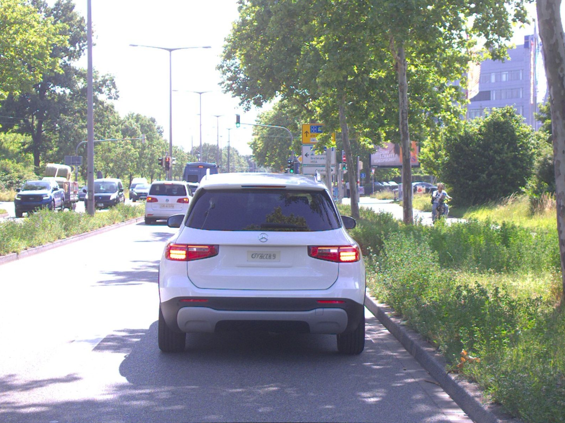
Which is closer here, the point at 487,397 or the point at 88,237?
the point at 487,397

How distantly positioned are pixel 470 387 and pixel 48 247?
59.5 feet

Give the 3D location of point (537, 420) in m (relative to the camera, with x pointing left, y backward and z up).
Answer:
(-1.46, -6.93, -1.19)

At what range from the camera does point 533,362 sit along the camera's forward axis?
8415 millimetres

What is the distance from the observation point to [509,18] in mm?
27387

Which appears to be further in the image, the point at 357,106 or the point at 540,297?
the point at 357,106

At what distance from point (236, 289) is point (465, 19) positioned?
17073 millimetres

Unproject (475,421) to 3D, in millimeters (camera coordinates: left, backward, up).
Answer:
(-1268, -7954, -1371)

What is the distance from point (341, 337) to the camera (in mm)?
10039

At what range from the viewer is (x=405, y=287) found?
1452 centimetres

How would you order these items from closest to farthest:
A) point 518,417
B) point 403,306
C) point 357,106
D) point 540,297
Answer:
point 518,417 → point 403,306 → point 540,297 → point 357,106

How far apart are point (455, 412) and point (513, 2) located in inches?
760

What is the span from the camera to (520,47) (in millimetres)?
30443

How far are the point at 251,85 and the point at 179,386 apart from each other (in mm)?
63179

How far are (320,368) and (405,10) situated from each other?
15045 mm

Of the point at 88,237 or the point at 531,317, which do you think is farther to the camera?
the point at 88,237

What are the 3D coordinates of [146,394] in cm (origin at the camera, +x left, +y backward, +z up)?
(100, -888, -134)

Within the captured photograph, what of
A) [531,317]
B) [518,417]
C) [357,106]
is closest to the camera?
[518,417]

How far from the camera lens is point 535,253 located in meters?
18.7

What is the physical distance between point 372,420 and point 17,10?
52349mm

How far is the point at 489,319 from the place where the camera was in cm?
995

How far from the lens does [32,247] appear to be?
24272 mm

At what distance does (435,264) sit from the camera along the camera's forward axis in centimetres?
1669
